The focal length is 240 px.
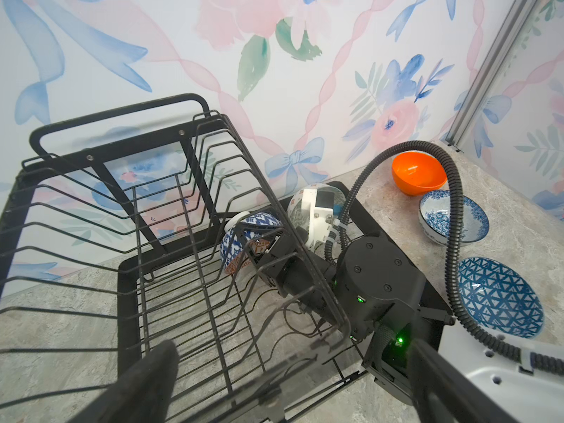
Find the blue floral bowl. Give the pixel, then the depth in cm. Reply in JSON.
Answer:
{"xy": [437, 216], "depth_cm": 47.3}

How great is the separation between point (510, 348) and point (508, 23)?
2.170 ft

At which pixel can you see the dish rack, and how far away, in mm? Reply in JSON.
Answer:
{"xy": [69, 161], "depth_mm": 255}

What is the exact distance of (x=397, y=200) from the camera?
1.719 ft

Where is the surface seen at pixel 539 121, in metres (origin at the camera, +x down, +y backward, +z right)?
(-0.190, -0.510, 0.581)

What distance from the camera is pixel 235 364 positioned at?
0.32 meters

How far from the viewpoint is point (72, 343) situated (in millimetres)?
375

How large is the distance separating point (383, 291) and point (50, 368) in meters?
0.48

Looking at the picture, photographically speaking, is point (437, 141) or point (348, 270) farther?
point (437, 141)

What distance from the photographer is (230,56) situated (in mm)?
351

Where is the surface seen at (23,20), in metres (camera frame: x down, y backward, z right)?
(-0.182, -0.260, -0.263)

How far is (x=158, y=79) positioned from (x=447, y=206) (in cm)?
54.8

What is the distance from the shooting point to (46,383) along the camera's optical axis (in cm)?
34.3

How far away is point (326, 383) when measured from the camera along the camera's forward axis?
314 millimetres

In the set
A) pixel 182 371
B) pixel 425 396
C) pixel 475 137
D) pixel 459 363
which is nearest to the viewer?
pixel 425 396

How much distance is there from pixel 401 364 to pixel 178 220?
17.61 inches

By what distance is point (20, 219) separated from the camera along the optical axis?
0.22 metres

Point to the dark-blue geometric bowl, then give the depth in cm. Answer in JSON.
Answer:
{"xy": [498, 296], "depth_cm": 36.0}

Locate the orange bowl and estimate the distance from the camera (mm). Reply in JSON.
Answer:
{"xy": [417, 175], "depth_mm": 527}

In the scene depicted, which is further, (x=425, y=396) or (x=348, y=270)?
(x=348, y=270)

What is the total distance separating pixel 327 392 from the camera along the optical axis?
1.023 ft
